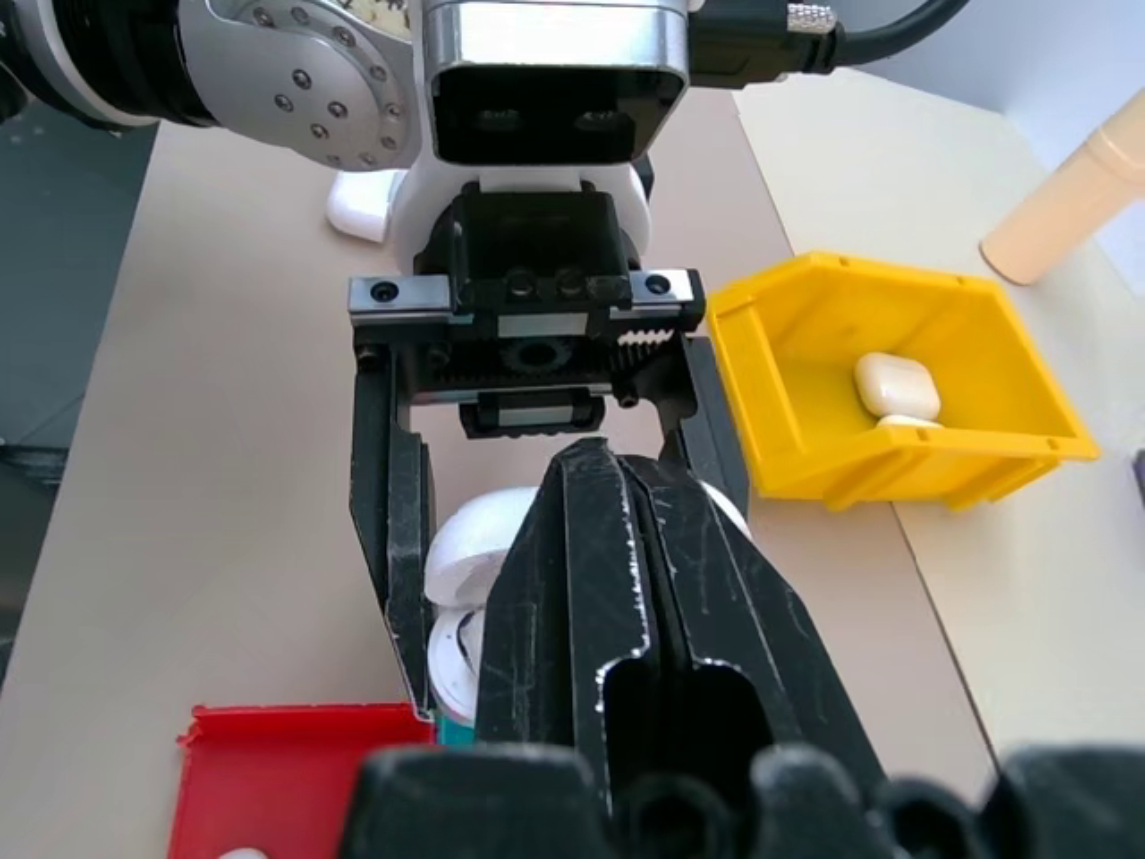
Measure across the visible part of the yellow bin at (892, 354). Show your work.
True size ≈ 13.1 cm
Opposite edges: (865, 261), (934, 498)
Size in the image = √((934 - 865)² + (498 - 261)²) = 247 px
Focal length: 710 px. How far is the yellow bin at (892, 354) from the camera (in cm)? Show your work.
Depth = focal length · true size / size in the image = 710 · 13.1 / 247 = 37.7 cm
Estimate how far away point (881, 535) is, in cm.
36.7
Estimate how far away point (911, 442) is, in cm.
30.8
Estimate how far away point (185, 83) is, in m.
0.212
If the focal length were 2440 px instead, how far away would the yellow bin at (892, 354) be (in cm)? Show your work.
Depth = focal length · true size / size in the image = 2440 · 13.1 / 247 = 129.4 cm
